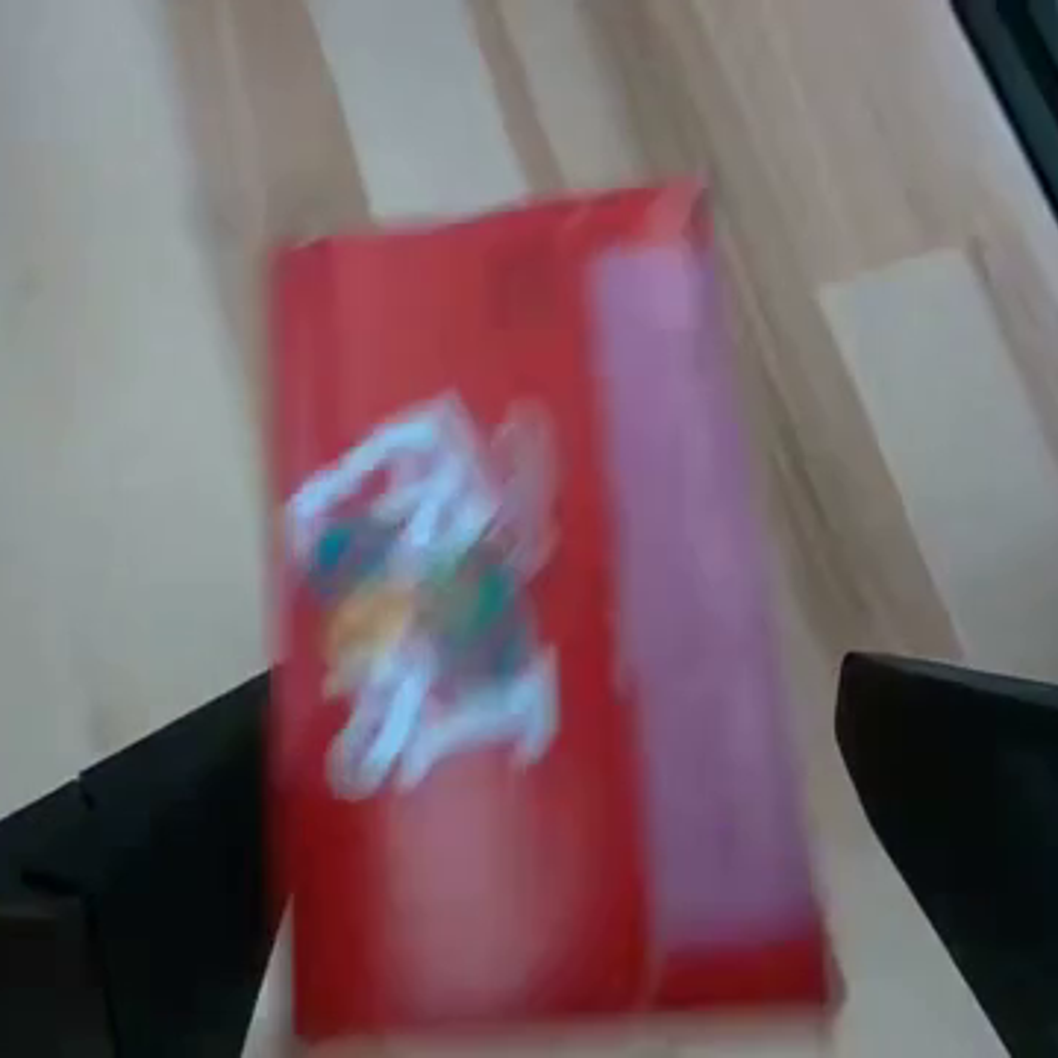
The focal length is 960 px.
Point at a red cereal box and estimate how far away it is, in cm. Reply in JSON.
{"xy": [542, 839], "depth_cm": 7.7}
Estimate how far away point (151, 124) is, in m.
0.243
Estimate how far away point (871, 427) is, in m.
0.212
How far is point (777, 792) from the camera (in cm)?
7.7
